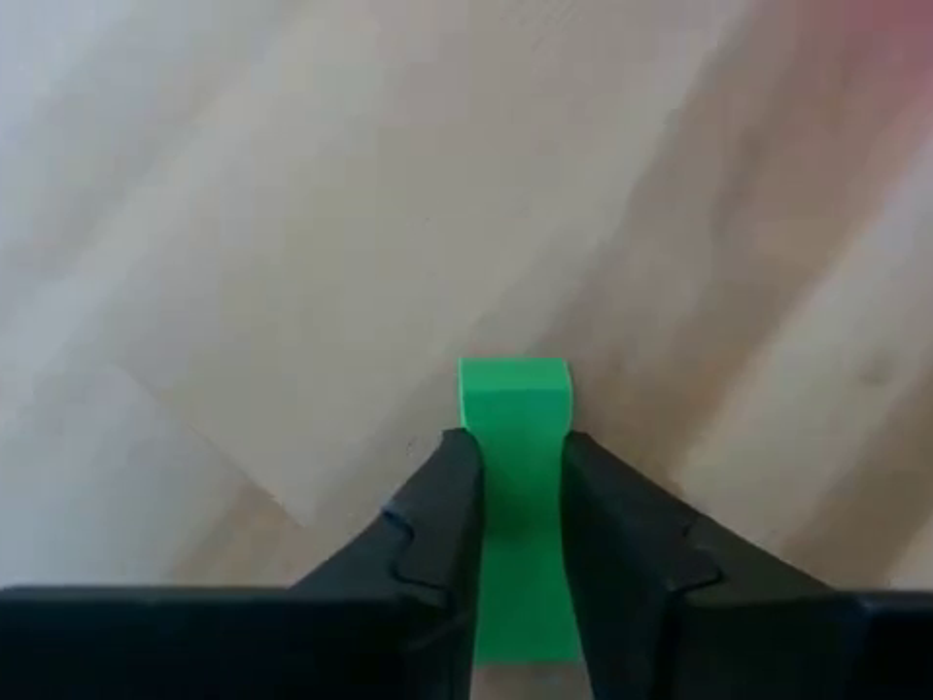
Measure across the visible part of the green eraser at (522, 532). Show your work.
True span ≈ 4.9 cm
Opposite edges: (514, 359), (529, 662)
Apparent span = √((529 - 514)² + (662 - 359)²) = 303 px
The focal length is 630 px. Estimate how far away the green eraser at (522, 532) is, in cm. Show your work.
Depth = focal length × true span / apparent span = 630 × 4.9 / 303 = 10.2 cm
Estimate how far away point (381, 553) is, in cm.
6.4
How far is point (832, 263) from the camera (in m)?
0.12
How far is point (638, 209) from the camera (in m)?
0.11
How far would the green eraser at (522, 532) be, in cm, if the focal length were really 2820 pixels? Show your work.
Depth = focal length × true span / apparent span = 2820 × 4.9 / 303 = 45.6 cm
